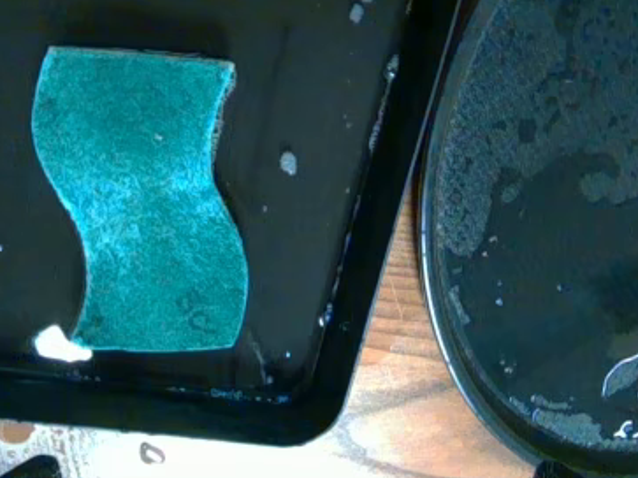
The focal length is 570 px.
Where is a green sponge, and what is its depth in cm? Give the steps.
Position in the image: (125, 102)
Edge pixels: (129, 51), (150, 351)
Size in the image = sqrt((150 - 129)^2 + (351 - 51)^2) = 301 px
Real size ≈ 12.7 cm
Distance = focal length * real size / size in the image = 570 * 12.7 / 301 = 24.0 cm
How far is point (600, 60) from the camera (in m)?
0.275
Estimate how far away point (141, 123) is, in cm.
23.1
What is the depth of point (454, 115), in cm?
26.0
